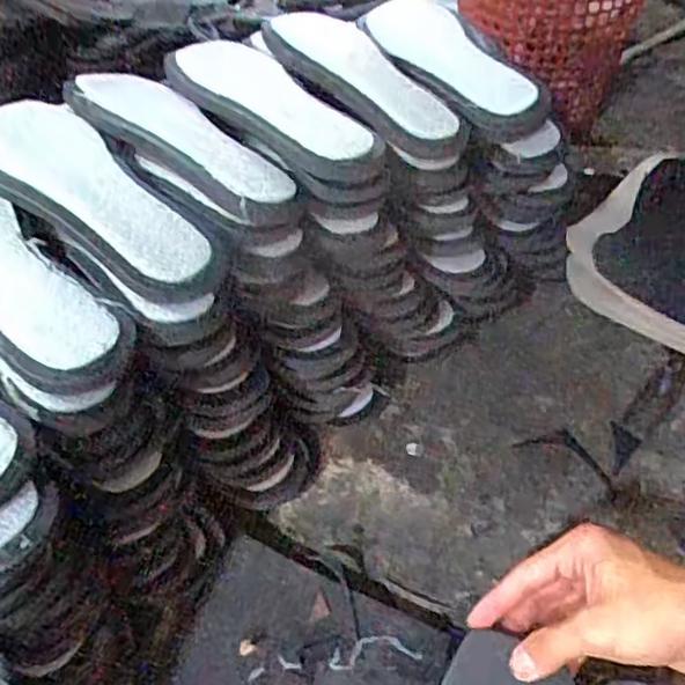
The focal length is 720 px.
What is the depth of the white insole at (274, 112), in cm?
54.1
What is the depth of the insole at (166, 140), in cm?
50.0
